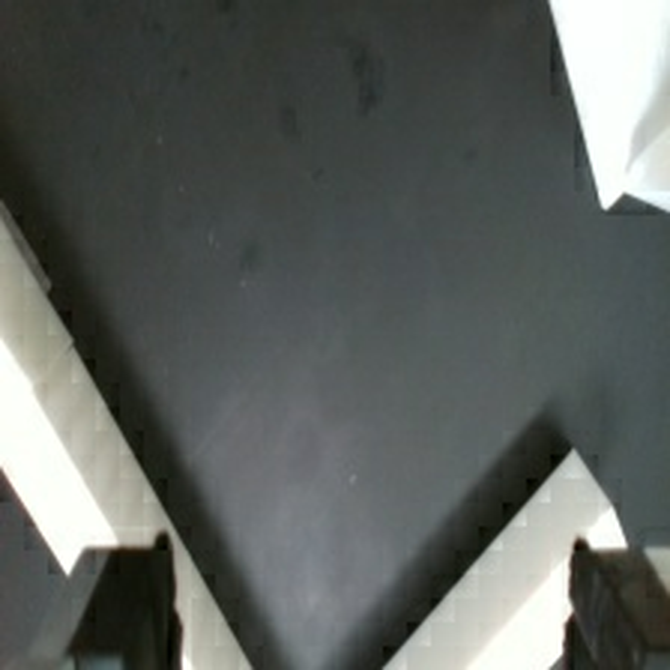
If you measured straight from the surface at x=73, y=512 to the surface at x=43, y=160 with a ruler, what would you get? 3.0 inches
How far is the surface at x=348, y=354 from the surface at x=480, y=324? 2.2 inches
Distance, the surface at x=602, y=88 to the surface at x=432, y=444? 4.1 inches
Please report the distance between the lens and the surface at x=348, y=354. 7.8 inches
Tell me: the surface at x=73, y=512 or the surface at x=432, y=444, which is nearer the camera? the surface at x=73, y=512
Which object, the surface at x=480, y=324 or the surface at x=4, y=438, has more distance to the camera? the surface at x=480, y=324
